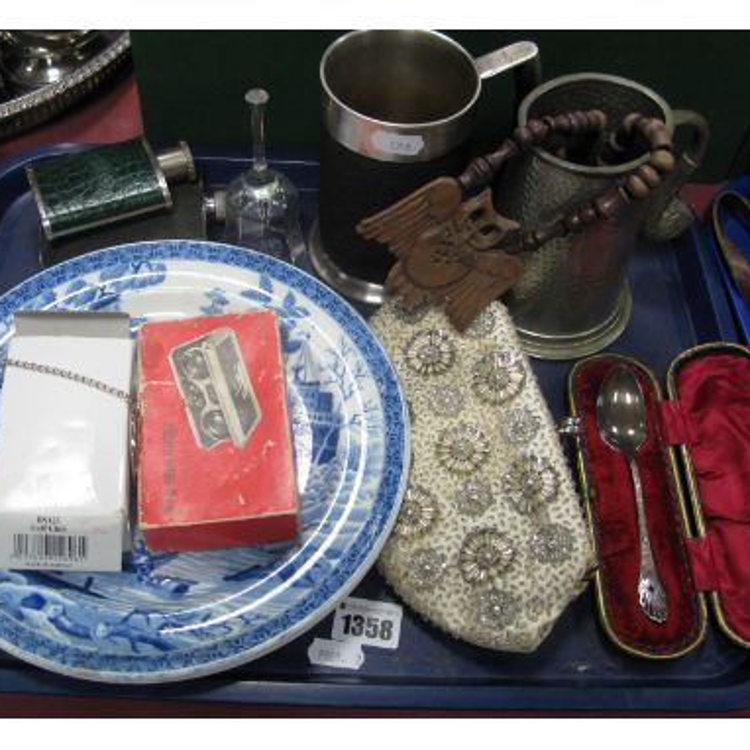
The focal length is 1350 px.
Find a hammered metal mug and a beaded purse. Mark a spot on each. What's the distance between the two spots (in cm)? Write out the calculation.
Hammered metal mug: pixel (601, 252), depth ≈ 68.1 cm
Beaded purse: pixel (482, 483), depth ≈ 65.9 cm
Offset in the image plane ≈ 13.1 cm
Depth offset = 68.1 - 65.9 = 2.2 cm
Distance = sqrt(offset in the image plane^2 + depth offset^2) = sqrt(13.1^2 + 2.2^2) = 13.3 cm
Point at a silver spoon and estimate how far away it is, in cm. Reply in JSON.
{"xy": [629, 442], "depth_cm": 70.4}
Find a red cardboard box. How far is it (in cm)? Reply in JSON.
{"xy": [214, 434], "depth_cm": 61.1}
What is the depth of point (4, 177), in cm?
77.6
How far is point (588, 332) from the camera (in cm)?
73.9
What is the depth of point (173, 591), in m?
0.632
